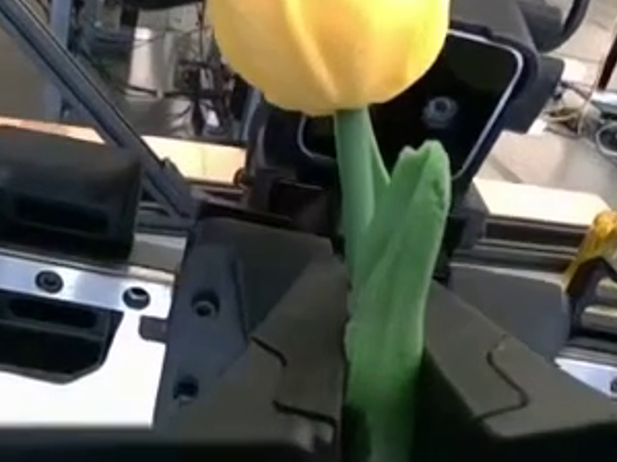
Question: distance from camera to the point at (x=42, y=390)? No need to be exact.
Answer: From the lens, the point at (x=42, y=390) is about 395mm away.

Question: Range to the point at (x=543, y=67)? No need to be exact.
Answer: The camera is separated from the point at (x=543, y=67) by 144mm.

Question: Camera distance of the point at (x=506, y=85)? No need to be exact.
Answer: The camera sees the point at (x=506, y=85) at a depth of 143mm.

